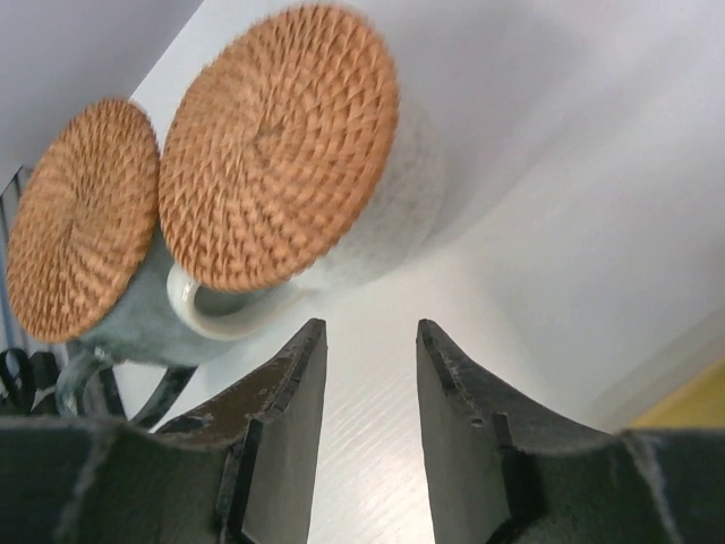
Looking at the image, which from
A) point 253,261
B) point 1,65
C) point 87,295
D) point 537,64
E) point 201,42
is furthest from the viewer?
point 1,65

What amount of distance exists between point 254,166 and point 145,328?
0.095 m

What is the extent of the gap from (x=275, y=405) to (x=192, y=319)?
0.396 ft

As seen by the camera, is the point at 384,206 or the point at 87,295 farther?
the point at 87,295

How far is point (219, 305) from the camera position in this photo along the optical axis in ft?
0.680

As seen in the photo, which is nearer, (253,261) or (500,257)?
(253,261)

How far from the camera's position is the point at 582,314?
0.179 metres

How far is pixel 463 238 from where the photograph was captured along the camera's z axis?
8.36 inches

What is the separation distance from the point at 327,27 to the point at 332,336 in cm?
13.7

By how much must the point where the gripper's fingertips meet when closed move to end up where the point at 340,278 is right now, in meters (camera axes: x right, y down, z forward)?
(-0.012, -0.014, 0.048)

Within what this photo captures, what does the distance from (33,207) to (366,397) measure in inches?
7.04

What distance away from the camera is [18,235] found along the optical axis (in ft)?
0.766

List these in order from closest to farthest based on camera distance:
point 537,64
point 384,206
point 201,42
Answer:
point 384,206
point 537,64
point 201,42

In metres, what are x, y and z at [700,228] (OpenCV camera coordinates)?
(0.117, -0.015, 0.165)

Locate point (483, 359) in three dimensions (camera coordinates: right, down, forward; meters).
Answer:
(0.049, 0.035, 0.196)

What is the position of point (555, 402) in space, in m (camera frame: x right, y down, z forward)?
(0.071, 0.048, 0.177)

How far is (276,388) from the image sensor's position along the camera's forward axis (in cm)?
9.1

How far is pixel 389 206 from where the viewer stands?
6.73 inches

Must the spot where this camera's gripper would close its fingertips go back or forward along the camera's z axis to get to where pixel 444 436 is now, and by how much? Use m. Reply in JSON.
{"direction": "back", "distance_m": 0.060}

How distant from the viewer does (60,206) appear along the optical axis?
0.219 m

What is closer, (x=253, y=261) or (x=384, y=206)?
(x=253, y=261)

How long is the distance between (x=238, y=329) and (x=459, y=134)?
0.133 meters

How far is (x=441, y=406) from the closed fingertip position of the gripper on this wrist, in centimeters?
5.8

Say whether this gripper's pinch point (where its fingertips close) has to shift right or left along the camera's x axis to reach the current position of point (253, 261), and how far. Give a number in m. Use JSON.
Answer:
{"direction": "left", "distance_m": 0.036}

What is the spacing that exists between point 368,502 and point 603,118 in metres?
0.186

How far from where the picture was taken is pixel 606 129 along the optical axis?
0.623ft

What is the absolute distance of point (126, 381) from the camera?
1.036 feet
